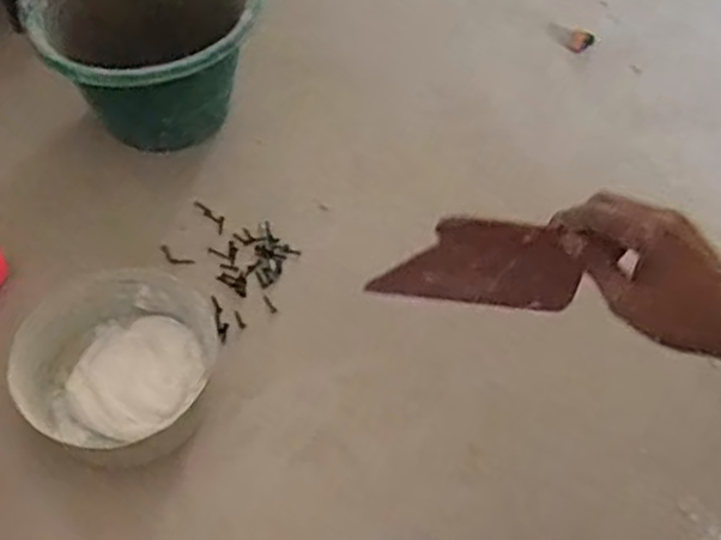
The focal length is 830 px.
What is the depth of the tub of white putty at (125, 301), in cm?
81.4
